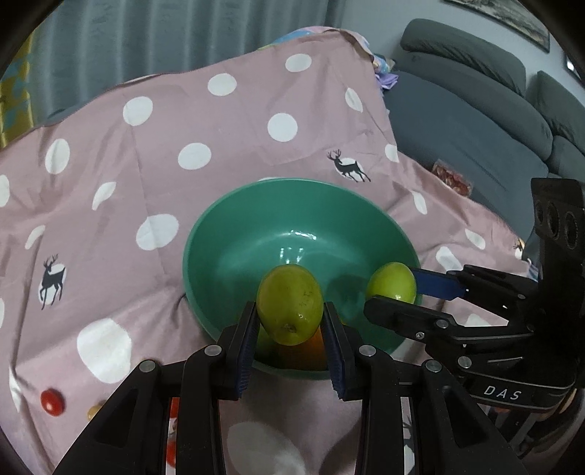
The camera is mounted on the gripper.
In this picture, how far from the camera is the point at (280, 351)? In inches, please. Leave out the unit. 6.5
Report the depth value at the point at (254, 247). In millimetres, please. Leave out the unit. 261
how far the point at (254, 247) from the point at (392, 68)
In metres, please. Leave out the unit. 0.950
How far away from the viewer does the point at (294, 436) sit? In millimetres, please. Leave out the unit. 128
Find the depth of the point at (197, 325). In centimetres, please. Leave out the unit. 17.1
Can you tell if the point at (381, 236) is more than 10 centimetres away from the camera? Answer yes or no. yes
